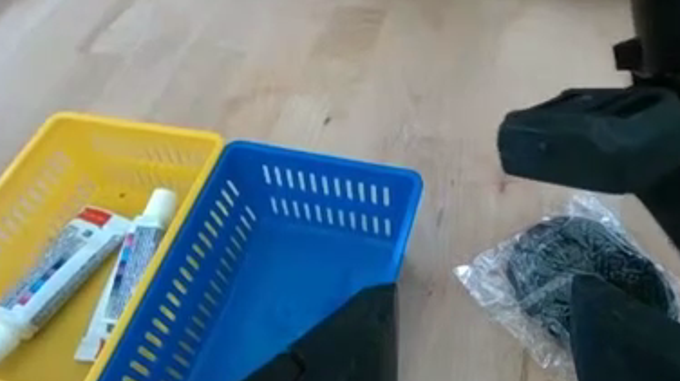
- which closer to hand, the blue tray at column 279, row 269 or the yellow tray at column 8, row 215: the blue tray
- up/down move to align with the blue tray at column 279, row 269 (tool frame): down by 10.0 cm
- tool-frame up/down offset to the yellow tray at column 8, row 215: down by 6.2 cm
